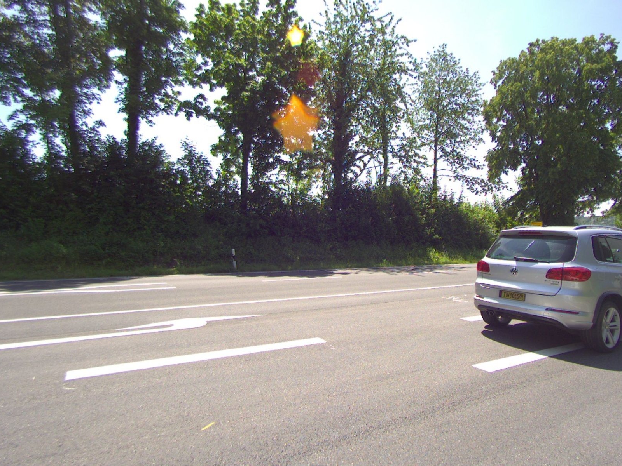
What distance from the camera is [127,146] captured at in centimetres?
1897

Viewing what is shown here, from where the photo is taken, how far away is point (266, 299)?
8.27m

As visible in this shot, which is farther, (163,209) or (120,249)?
(163,209)

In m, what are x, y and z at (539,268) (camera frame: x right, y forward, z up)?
(2.77, 4.57, -0.42)

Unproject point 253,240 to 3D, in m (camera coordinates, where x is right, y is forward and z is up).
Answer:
(-3.04, 20.32, -0.41)

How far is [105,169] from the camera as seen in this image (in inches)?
710

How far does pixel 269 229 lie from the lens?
21.8 meters

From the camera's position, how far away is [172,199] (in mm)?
19240

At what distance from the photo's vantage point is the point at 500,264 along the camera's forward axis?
4828mm

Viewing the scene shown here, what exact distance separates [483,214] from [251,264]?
23.8 meters

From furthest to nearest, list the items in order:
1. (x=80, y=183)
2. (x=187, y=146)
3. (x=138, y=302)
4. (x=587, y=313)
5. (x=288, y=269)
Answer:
(x=187, y=146) → (x=80, y=183) → (x=288, y=269) → (x=138, y=302) → (x=587, y=313)

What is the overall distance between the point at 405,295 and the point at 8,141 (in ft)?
57.0

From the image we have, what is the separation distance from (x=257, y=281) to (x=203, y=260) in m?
7.84

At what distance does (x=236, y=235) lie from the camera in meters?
20.2

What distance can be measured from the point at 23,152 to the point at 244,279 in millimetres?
12619

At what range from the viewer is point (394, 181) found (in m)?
28.4

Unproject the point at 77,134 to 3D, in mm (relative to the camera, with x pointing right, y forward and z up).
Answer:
(-10928, 18279, 4427)

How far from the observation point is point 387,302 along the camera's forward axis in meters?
8.05

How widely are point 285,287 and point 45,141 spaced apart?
14.8m

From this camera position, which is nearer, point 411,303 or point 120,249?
point 411,303

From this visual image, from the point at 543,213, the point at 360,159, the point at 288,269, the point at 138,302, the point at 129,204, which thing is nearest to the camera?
the point at 138,302

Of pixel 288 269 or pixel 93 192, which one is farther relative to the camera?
pixel 93 192

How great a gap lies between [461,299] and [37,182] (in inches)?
727
